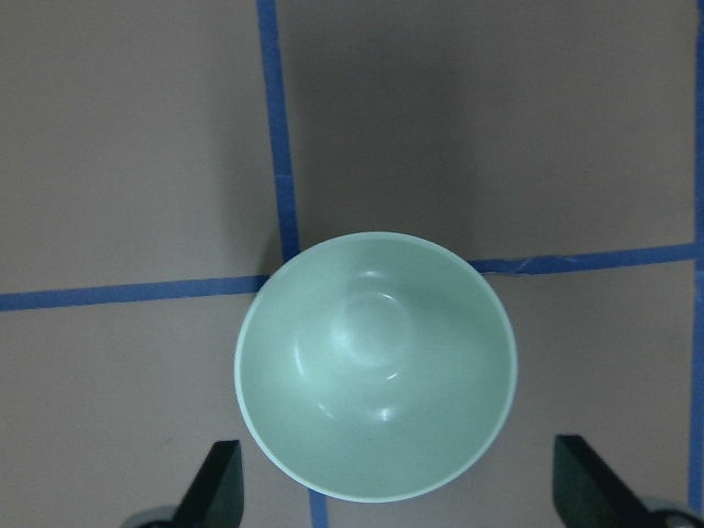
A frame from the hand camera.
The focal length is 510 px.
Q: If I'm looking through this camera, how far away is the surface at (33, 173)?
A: approximately 269 millimetres
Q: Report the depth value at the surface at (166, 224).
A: approximately 278 millimetres
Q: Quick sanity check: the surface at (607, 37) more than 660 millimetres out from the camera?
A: no
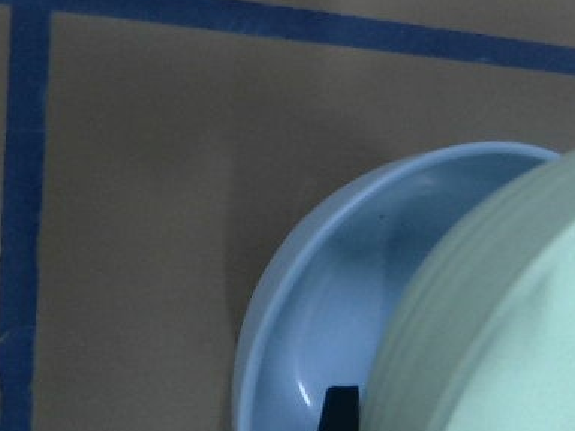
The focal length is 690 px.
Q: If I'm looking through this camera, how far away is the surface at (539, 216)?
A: approximately 116 millimetres
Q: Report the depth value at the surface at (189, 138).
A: approximately 203 millimetres
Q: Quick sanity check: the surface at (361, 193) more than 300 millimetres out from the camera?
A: no
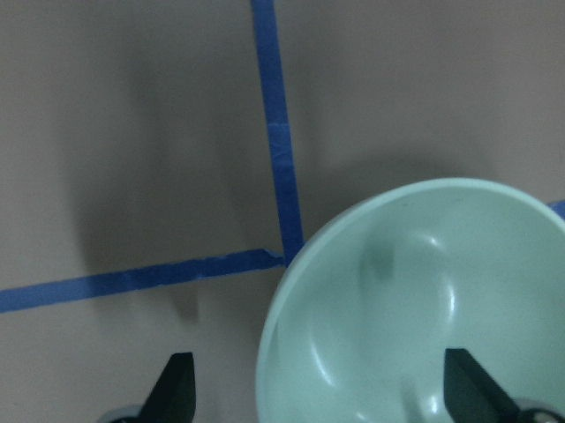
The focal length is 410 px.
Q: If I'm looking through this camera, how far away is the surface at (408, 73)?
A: approximately 188 millimetres
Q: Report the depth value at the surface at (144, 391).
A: approximately 185 millimetres
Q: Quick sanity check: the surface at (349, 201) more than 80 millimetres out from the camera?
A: yes
